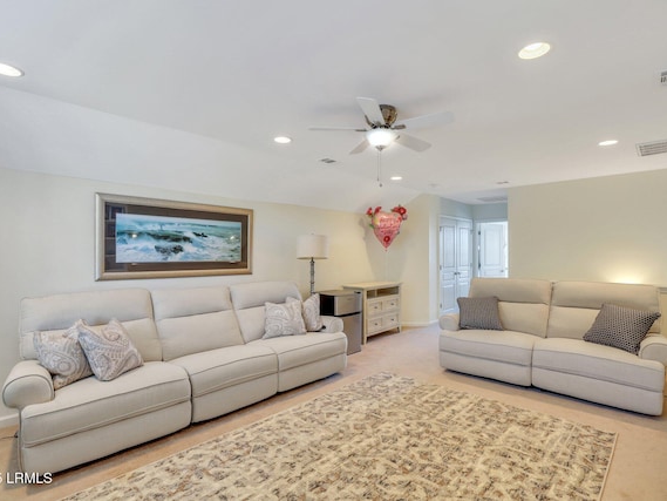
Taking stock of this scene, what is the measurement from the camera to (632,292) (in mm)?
3590

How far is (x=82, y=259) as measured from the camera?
10.4ft

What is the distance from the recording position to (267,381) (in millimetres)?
3208

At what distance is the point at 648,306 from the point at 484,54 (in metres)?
3.21

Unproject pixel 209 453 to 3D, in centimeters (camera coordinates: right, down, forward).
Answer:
(-84, 137, 241)

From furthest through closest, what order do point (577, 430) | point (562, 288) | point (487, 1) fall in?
point (562, 288) → point (577, 430) → point (487, 1)

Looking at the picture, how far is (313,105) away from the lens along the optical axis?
2.50 metres

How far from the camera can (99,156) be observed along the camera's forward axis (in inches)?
121

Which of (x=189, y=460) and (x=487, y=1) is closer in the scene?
(x=487, y=1)

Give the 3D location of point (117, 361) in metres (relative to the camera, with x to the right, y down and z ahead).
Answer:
(-1.57, 0.81, 2.59)

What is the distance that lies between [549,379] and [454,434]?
1.36 metres

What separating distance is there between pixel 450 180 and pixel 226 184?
3.07m

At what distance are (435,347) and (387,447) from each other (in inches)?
110

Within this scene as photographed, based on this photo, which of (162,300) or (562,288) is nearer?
(162,300)

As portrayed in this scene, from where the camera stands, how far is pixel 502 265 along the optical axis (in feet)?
27.5

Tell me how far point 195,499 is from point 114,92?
251 centimetres

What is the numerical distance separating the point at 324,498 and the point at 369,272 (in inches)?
175

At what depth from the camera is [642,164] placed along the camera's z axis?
4.20 meters

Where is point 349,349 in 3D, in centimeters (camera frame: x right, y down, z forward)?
(22, 133, 480)

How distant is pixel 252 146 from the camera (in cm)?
350

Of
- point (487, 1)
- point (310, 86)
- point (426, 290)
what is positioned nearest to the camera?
point (487, 1)

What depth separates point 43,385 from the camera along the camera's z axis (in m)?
2.19

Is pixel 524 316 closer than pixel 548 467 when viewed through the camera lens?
No
